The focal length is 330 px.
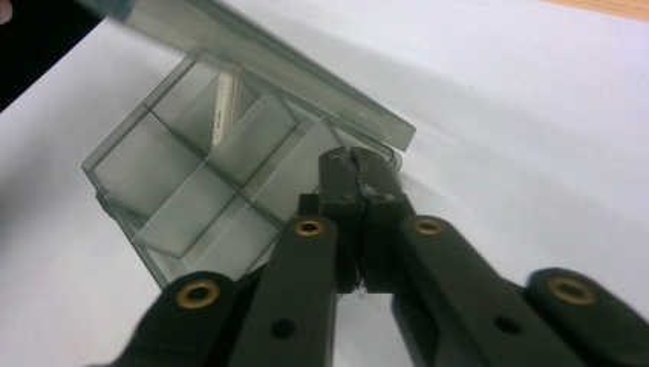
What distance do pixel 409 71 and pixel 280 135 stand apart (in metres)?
0.10

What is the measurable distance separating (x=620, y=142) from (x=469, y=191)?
75mm

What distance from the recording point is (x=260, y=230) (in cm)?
19.5

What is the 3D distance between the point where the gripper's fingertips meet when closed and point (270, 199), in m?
0.08

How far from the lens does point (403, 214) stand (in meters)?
0.08

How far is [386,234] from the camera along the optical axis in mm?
82

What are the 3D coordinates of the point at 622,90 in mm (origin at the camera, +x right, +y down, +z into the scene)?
(159, -49, 177)

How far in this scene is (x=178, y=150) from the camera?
239mm

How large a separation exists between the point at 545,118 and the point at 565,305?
0.17 meters

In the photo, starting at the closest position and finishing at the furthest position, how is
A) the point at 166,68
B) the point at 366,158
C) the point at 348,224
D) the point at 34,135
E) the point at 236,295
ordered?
the point at 236,295 → the point at 348,224 → the point at 366,158 → the point at 166,68 → the point at 34,135

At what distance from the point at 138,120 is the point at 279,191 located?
147 mm

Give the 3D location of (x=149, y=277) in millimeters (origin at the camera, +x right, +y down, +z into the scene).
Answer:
(-122, 66, 231)

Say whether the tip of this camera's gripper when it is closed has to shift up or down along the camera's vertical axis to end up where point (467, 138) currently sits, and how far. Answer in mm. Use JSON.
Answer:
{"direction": "up", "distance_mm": 33}

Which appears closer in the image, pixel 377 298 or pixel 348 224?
pixel 348 224

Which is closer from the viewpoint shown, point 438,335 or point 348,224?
point 438,335

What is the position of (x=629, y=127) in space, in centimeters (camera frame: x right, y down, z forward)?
(15.5, -2.8, 16.8)

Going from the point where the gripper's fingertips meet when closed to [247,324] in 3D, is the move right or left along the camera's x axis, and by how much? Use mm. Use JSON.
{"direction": "left", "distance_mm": 20}

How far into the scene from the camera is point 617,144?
16.6cm

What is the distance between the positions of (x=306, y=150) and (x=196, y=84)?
0.14m

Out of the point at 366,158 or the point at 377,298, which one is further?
the point at 377,298

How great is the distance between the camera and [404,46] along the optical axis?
244 mm

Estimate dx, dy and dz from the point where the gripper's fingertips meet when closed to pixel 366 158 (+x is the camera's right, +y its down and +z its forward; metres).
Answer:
(0.006, -0.015, 0.003)

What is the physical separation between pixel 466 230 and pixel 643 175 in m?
0.08

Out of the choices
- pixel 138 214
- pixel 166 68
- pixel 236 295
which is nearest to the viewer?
pixel 236 295

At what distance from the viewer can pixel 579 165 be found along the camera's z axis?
6.59 inches

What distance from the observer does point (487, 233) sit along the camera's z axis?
6.68 inches

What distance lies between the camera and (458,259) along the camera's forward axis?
0.211 feet
